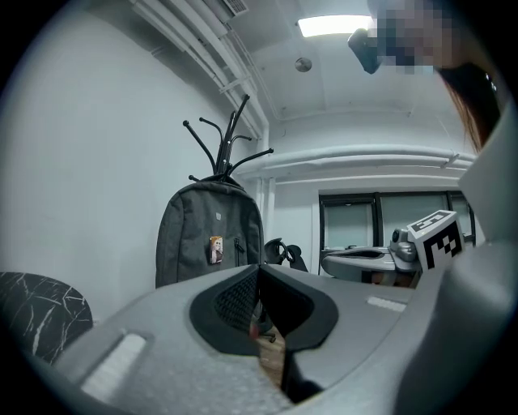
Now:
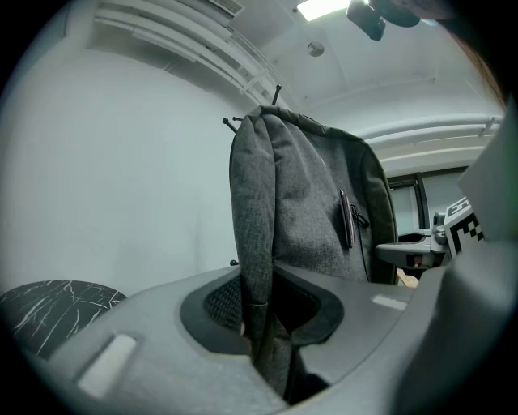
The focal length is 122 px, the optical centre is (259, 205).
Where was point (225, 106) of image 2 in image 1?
[201, 102]
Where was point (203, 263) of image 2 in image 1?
hidden
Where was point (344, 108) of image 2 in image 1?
[317, 125]
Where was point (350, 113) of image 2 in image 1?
[322, 131]
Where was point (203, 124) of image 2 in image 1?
[174, 117]
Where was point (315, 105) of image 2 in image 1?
[291, 118]
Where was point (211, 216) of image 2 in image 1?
hidden
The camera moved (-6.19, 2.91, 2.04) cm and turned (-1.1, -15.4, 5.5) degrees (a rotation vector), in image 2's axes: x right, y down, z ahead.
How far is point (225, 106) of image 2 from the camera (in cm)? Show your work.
In image 1: (201, 102)
Lens distortion: too large to triangulate
Depth ≈ 125.8 cm
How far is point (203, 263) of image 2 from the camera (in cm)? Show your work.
In image 1: hidden, so can't triangulate
Depth ≈ 88.9 cm
